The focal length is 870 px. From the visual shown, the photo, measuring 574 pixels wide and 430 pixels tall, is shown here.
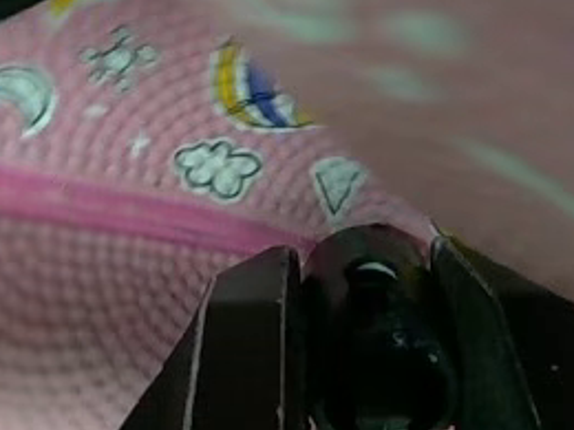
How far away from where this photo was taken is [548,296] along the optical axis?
0.080 metres

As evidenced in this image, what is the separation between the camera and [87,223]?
0.096 m

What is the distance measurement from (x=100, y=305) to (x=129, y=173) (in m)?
0.016

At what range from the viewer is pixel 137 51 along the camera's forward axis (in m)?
0.092

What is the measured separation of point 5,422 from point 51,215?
24mm

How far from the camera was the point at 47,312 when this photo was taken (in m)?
0.096

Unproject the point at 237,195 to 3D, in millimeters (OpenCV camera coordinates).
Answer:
(-6, -2, 100)

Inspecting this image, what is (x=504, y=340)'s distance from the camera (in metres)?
0.075

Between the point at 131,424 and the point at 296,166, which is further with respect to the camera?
the point at 296,166

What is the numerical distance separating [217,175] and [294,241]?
0.012 meters

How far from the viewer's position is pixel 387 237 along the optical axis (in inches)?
3.90

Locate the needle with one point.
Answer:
[371,338]

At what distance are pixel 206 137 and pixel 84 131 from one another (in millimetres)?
13

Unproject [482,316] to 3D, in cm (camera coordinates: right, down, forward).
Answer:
(1.8, 1.0, 8.1)

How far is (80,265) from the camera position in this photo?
97 millimetres

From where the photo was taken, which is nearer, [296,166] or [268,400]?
[268,400]

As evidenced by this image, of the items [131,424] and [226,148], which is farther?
[226,148]

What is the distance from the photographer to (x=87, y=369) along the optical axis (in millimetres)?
99
